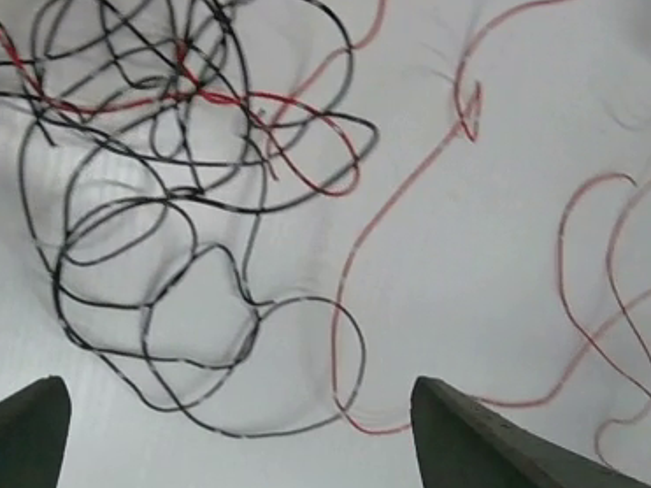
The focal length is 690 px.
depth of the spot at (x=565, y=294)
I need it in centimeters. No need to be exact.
41
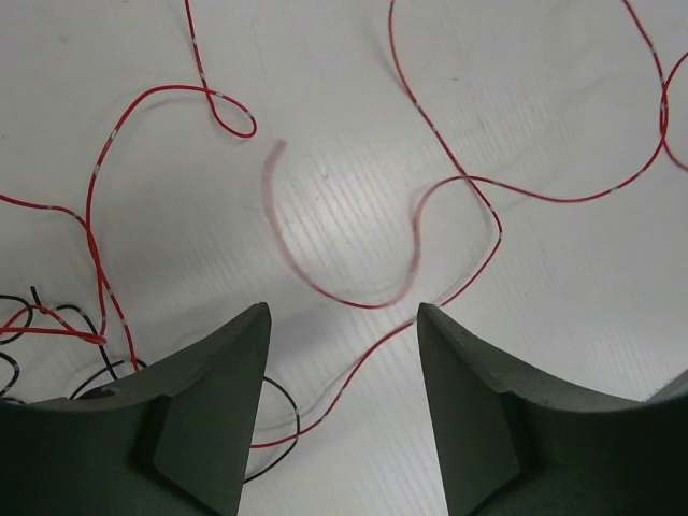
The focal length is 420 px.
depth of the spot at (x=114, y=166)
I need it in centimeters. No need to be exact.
18
